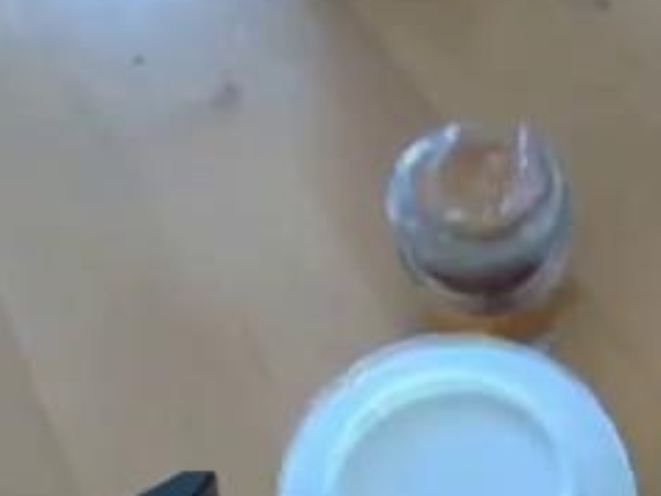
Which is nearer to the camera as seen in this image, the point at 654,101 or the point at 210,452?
the point at 210,452

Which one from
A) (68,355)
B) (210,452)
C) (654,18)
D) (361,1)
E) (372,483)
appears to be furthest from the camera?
(361,1)

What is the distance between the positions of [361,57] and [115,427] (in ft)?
0.457

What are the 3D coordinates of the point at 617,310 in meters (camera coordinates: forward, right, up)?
(0.231, 0.075, -0.016)

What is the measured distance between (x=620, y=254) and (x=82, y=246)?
0.158 meters

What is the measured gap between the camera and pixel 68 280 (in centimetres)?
27.5

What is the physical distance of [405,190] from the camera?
0.649ft

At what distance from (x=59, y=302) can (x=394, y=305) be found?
10.0 cm

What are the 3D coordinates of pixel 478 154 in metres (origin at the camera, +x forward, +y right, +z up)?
(0.197, 0.032, 0.020)

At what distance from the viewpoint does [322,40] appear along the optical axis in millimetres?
306

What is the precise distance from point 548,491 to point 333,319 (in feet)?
0.481

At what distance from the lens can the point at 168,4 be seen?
331 mm

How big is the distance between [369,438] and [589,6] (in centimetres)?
21.7

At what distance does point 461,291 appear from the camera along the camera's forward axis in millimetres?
202

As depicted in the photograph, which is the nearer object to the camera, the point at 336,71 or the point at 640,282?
the point at 640,282

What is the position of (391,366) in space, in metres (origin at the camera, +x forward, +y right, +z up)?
(0.118, 0.008, -0.016)

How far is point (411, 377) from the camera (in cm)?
11.6

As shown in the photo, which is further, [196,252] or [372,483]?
[196,252]

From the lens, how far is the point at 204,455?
234mm

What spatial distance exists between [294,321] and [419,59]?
98 millimetres

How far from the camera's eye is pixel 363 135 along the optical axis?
0.921 ft

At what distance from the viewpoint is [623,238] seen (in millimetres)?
242

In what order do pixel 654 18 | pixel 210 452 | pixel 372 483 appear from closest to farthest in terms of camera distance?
pixel 372 483
pixel 210 452
pixel 654 18
